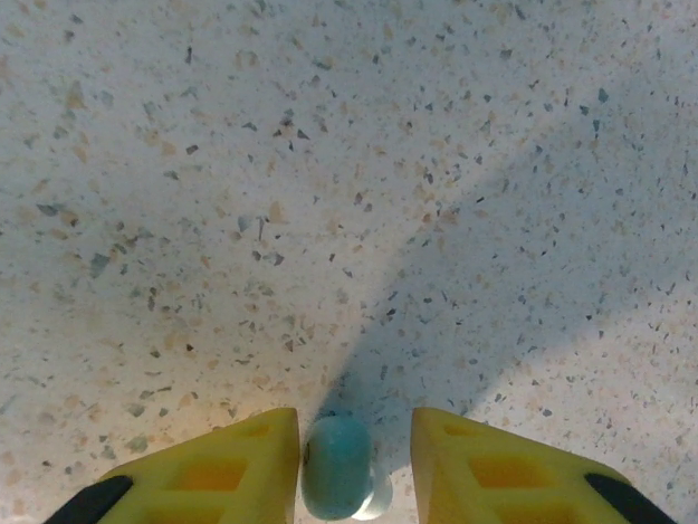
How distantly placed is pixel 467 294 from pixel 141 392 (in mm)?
79

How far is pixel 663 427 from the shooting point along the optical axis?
156mm

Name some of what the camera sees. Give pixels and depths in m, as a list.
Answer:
- loose earbud (334,478): 0.090 m

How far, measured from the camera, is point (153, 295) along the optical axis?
8.3cm

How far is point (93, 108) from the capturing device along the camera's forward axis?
0.08 meters

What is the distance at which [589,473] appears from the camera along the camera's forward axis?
6.3 centimetres

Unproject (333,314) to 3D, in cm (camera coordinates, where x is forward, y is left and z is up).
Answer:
(9.9, 0.4, -1.2)

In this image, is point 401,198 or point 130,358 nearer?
point 130,358

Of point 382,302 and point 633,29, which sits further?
point 633,29

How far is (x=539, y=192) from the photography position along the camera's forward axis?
0.401 ft

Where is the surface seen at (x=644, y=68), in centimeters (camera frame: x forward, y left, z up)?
(13.6, -9.3, 6.1)

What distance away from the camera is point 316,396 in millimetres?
99

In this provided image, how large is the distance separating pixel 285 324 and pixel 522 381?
0.07 meters

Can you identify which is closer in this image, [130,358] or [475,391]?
[130,358]

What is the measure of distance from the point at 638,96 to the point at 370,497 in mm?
141

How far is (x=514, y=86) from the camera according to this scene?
11.5 centimetres

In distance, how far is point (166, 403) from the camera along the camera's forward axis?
3.37 inches

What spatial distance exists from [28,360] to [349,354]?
0.204ft
